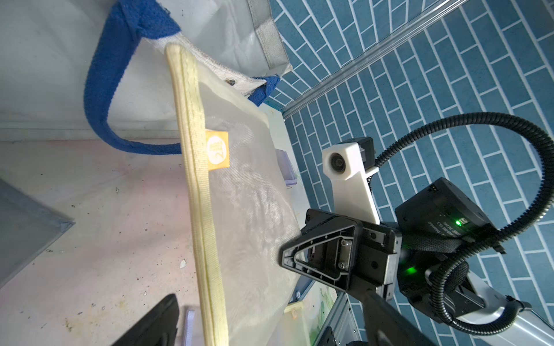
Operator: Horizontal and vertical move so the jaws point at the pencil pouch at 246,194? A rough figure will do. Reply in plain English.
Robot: Just 0.02 meters left and 0.02 meters up.
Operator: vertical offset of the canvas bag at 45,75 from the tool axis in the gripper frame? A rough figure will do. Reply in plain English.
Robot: Around 0.09 meters up, I think.
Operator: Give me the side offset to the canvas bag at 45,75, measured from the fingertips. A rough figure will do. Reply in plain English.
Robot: Something like 0.17 meters left.
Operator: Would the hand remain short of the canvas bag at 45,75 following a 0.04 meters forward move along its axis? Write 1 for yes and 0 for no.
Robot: 1
